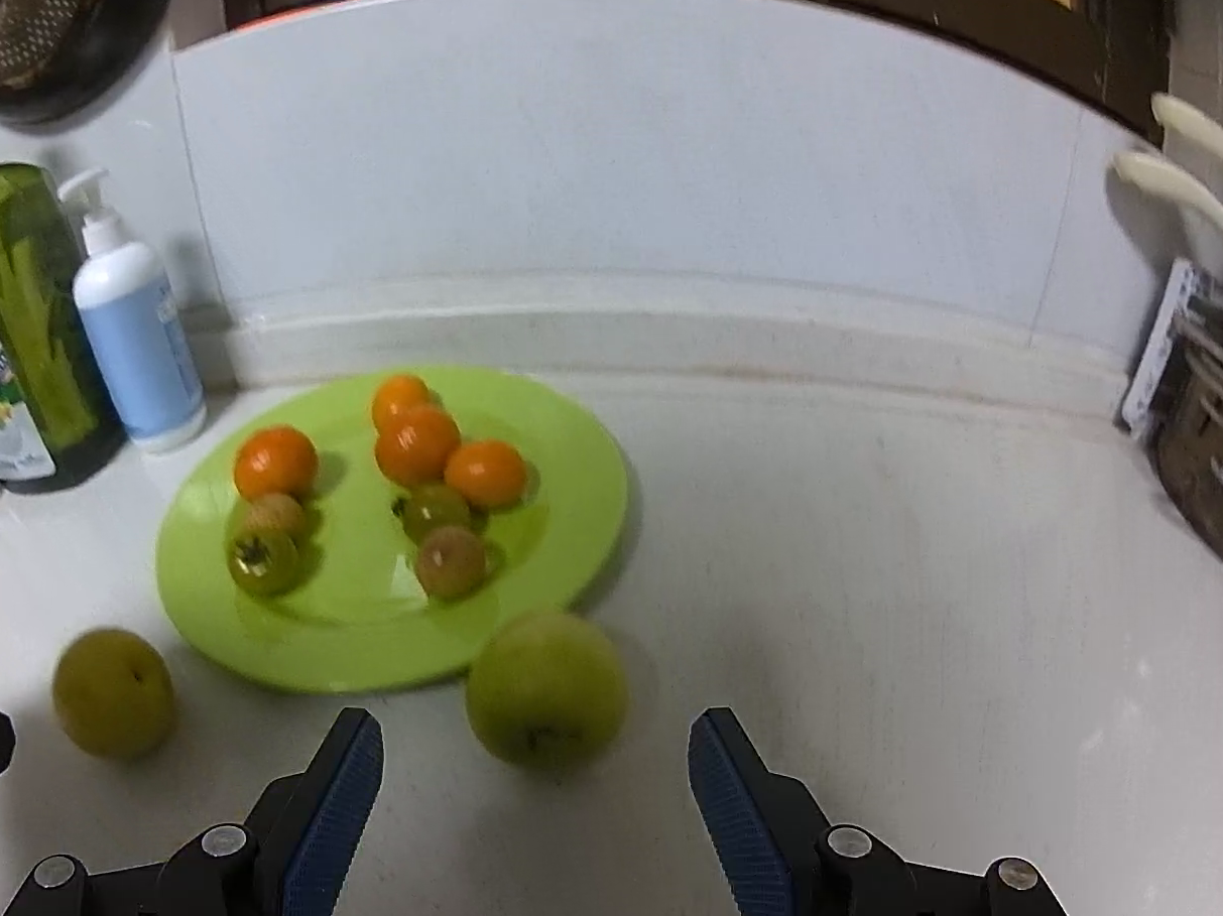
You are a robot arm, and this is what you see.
In image coordinates, is the large green fruit at (545, 692) located right or left of the green plate at (361, 624)?
Right

Is the measured width of the large green fruit at (545, 692) above 3 centimetres?
Yes

